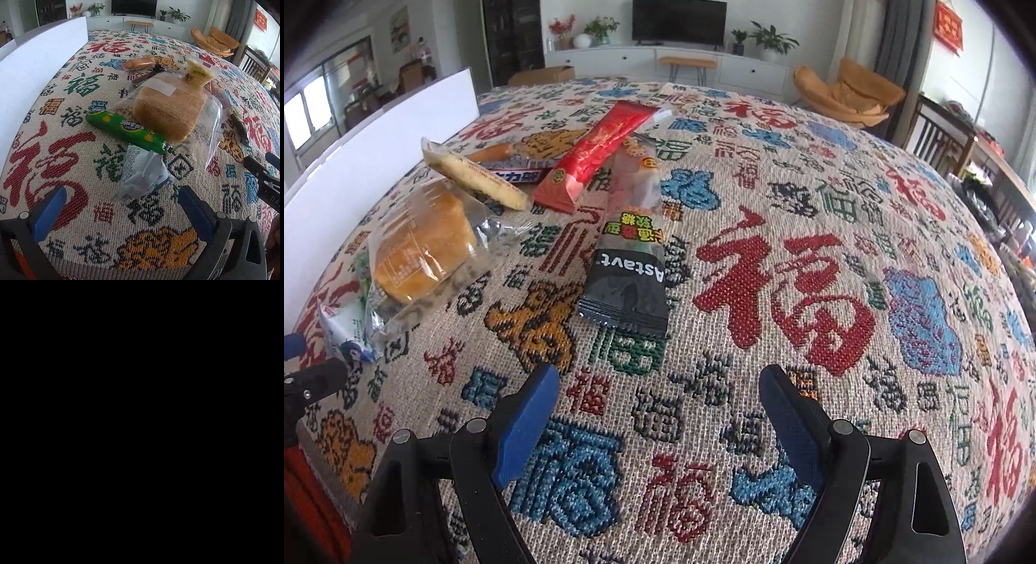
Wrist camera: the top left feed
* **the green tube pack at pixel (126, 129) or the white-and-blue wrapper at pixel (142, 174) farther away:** the green tube pack
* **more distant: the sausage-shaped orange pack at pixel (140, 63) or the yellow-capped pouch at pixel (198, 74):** the sausage-shaped orange pack
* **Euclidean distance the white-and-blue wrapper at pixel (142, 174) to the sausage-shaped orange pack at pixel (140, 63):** 22.2 cm
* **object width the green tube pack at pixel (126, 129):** 2.2 cm
